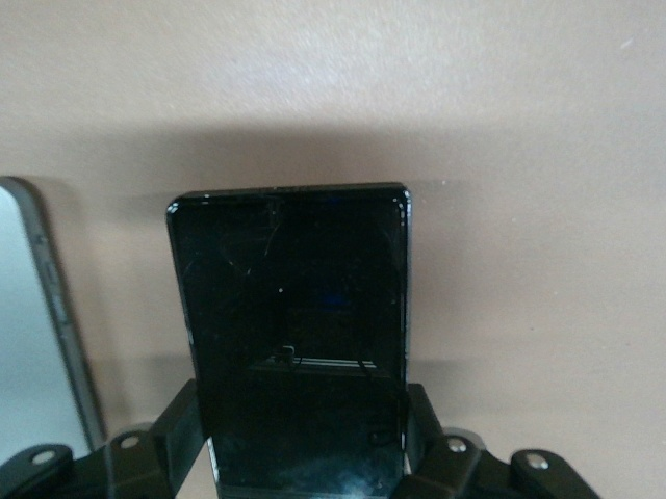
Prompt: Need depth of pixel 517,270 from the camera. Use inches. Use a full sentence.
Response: The camera is separated from pixel 517,270 by 5.7 inches.

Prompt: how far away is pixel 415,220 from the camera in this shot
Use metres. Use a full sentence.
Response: The range from the camera to pixel 415,220 is 0.140 metres.

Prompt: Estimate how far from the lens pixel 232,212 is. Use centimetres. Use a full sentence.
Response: In camera coordinates, pixel 232,212 has a depth of 11.5 centimetres.

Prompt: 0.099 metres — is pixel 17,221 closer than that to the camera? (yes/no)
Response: No.

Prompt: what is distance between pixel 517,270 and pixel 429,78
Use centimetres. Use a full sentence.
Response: The vector from pixel 517,270 to pixel 429,78 has a length of 7.4 centimetres.

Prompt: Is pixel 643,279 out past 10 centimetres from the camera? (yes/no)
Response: Yes.

